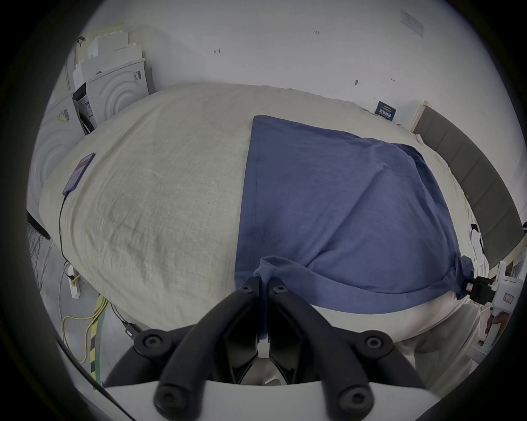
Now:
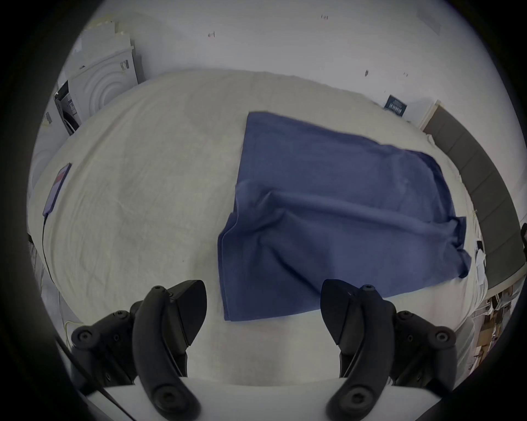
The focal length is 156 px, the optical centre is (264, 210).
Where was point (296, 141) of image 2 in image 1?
[290, 135]
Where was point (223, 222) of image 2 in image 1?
[239, 180]
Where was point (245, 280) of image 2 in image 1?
[254, 213]
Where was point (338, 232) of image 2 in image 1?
[323, 190]
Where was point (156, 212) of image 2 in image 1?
[187, 176]
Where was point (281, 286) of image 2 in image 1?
[281, 218]
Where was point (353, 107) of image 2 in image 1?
[342, 113]
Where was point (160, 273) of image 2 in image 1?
[189, 212]
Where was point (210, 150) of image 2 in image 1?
[227, 140]
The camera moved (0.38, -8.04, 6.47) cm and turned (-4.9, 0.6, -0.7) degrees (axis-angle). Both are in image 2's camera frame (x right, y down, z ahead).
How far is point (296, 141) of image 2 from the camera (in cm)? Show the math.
In image 1: (290, 135)
Lens distortion: too large to triangulate
Estimated depth ~ 25.6 cm
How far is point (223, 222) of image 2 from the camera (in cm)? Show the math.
In image 1: (239, 180)
Lens distortion: small
Corrected for the turn = (239, 180) rotated by (4.9, -0.6, 0.7) degrees = (237, 166)
Shift in y = 166 - 222 = -56 px
Pixels from centre = 166 - 210 = -44 px
Depth = (focal length * move down - pixels from centre * move ahead) / shift = (156 * (-8.04) - (-44) * 6.47) / (-56) = (-1254.24 - (-284.68)) / (-56) = -969.56 / (-56) = 17.3 cm
